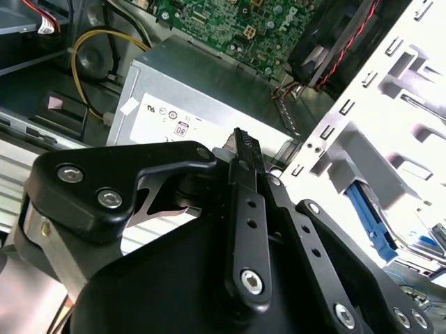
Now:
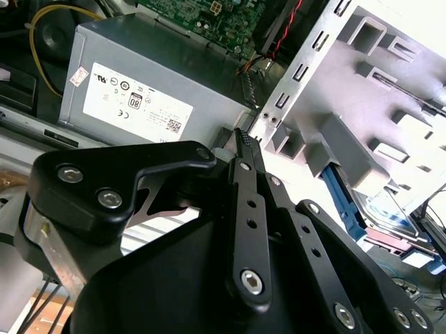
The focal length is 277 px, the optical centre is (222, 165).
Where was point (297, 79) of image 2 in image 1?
[343, 113]
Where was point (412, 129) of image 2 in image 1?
[437, 147]
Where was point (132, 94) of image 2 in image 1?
[179, 123]
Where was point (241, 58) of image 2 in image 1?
[270, 79]
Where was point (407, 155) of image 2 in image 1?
[430, 173]
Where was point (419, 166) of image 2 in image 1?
[443, 183]
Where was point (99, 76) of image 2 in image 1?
[148, 106]
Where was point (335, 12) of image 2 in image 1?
[386, 52]
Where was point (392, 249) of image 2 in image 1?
[422, 270]
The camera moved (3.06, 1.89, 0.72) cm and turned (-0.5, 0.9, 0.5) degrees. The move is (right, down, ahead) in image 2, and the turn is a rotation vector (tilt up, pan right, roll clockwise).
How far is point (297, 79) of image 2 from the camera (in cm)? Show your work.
In image 1: (343, 113)
Lens distortion: small
Without the rotation = (343, 113) rotated by (0.5, -0.9, -0.5) degrees = (338, 110)
Parallax in x = 338 − 297 = 41 px
Pixels from centre = 338 − 222 = 116 px
Depth = (focal length × move right − pixels from centre × move ahead) ÷ parallax = (277 × 3.06 − 116 × 0.72) ÷ 41 = (847.62 − 83.52) ÷ 41 = 764.1 ÷ 41 = 18.6 cm
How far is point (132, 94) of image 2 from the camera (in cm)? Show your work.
In image 1: (179, 123)
Lens distortion: small
Without the rotation = (179, 123) rotated by (0.5, -0.9, -0.5) degrees = (174, 121)
Parallax in x = 174 − 132 = 42 px
Pixels from centre = 174 − 222 = -48 px
Depth = (focal length × move right − pixels from centre × move ahead) ÷ parallax = (277 × 3.06 − (-48) × 0.72) ÷ 42 = (847.62 − (-34.56)) ÷ 42 = 882.18 ÷ 42 = 21.0 cm
